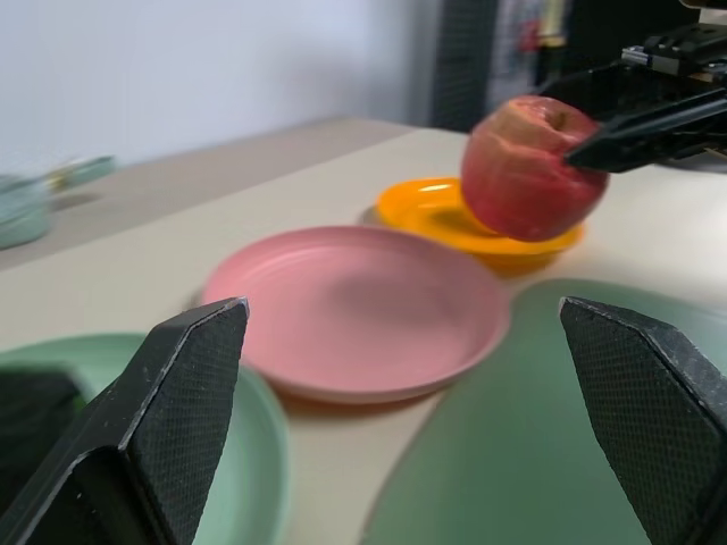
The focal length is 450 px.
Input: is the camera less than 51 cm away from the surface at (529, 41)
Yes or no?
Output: No.
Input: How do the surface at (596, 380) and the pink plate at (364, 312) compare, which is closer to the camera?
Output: surface at (596, 380)
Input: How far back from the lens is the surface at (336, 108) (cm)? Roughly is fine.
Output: 94
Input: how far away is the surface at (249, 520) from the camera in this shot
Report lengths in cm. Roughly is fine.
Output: 17
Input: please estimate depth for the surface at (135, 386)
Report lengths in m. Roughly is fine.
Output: 0.06
